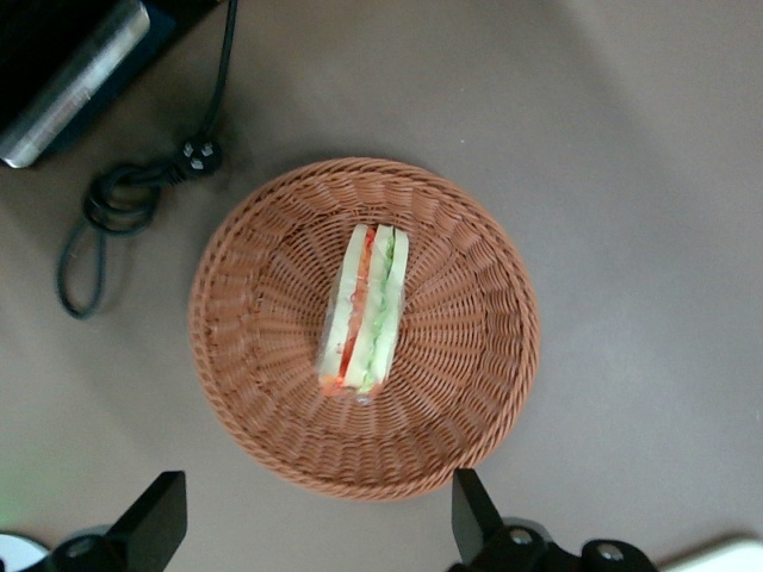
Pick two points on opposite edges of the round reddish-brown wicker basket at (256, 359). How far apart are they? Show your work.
Physical size ~ 29.0 cm
Edge pixels: (219, 417), (508, 239)
Size in the image = sqrt((508 - 219)**2 + (417 - 239)**2) = 339 px
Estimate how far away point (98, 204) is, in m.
0.409
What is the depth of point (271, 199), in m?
0.369
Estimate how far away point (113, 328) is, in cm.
46.0
